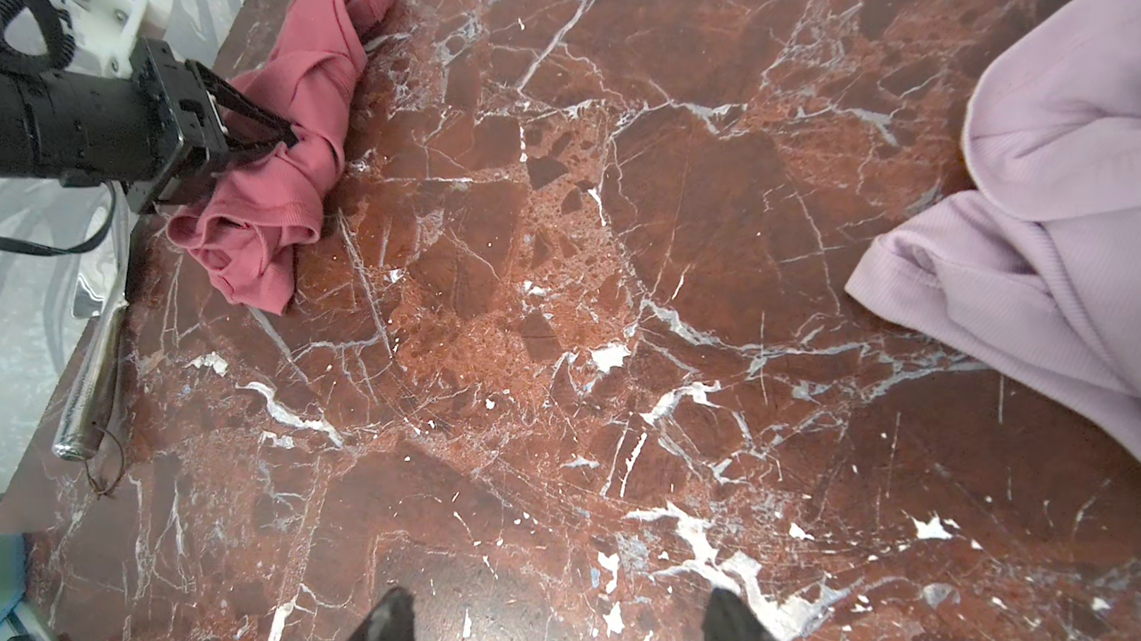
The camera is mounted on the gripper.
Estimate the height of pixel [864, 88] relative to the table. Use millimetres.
Around 0mm.
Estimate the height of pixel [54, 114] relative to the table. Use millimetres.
Around 155mm.
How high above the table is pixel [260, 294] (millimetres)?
Around 16mm.
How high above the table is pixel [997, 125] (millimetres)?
Around 18mm.
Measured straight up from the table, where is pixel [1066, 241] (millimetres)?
Around 29mm.
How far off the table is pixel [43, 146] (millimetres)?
Around 154mm.
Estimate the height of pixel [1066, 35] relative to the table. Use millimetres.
Around 27mm.
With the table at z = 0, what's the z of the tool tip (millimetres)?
Around 156mm.
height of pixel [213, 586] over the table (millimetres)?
Around 0mm.
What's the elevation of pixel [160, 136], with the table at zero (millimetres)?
Around 113mm.
